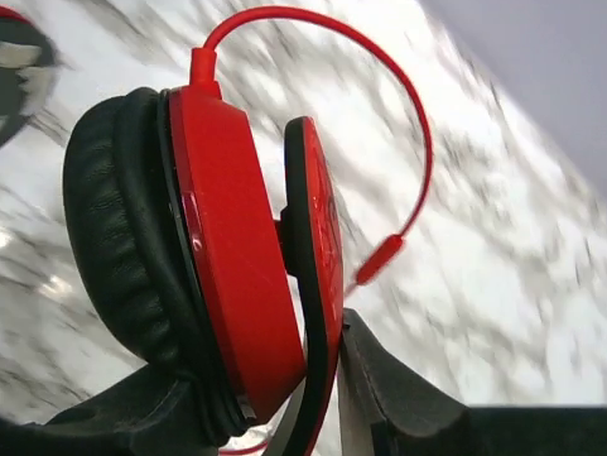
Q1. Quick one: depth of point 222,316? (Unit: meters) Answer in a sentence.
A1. I'd say 0.090 metres.

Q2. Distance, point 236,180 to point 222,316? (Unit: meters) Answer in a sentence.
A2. It's about 0.027 metres.

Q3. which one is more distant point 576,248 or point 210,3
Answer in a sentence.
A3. The more distant is point 576,248.

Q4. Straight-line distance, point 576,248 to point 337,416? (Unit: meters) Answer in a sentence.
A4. I get 0.291 metres.

